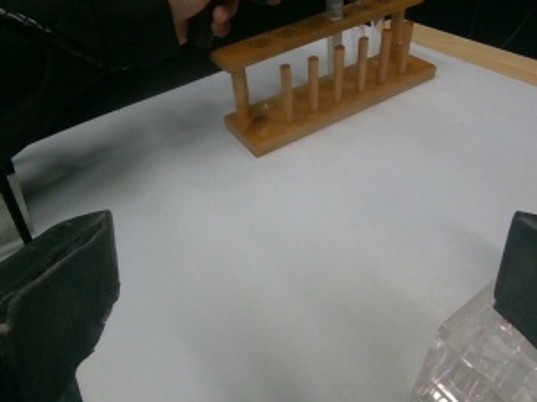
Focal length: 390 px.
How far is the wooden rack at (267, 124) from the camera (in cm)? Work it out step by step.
Physical span ≈ 10.1 cm
Edge pixels: (310, 18), (344, 116)
Apparent span = √((344 - 310)² + (116 - 18)²) = 104 px
Depth = focal length · physical span / apparent span = 390 · 10.1 / 104 = 37.9 cm
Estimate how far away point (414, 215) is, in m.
0.303
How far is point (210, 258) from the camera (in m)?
0.293
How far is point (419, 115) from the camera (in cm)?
39.7
